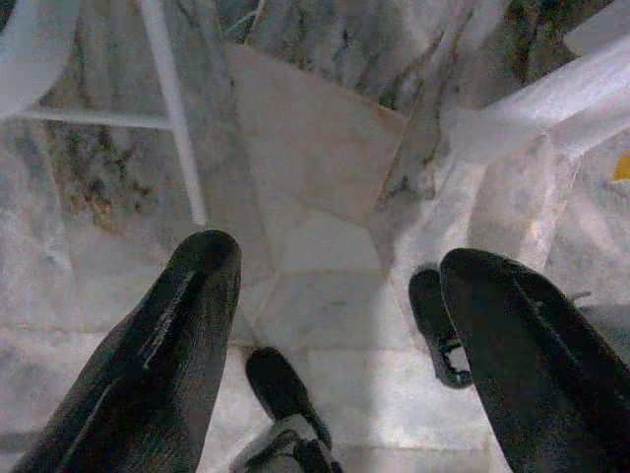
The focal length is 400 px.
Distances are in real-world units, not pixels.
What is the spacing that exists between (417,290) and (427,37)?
17.05 inches

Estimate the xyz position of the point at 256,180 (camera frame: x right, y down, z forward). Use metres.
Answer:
(-0.102, -0.094, 0.654)

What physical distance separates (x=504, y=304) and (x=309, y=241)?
582 millimetres

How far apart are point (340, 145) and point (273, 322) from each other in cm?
31.1

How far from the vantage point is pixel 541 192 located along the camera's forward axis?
0.69 meters

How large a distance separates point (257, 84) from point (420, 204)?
0.34 metres

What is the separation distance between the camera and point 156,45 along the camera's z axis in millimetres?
402

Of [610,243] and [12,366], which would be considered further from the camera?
[610,243]

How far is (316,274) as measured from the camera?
2.135 feet

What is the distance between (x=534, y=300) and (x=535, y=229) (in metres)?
0.70

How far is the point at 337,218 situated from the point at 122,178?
13.91 inches

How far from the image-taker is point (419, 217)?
2.186ft

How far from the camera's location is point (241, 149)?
65.5cm

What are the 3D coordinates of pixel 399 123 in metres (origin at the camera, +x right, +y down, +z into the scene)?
(0.135, -0.193, 0.673)

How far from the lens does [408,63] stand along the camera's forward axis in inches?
26.77

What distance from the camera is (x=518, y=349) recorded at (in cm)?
7.1

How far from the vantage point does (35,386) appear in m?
0.61

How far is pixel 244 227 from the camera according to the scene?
64.9cm

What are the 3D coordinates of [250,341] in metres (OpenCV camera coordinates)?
(-0.109, 0.165, 0.638)
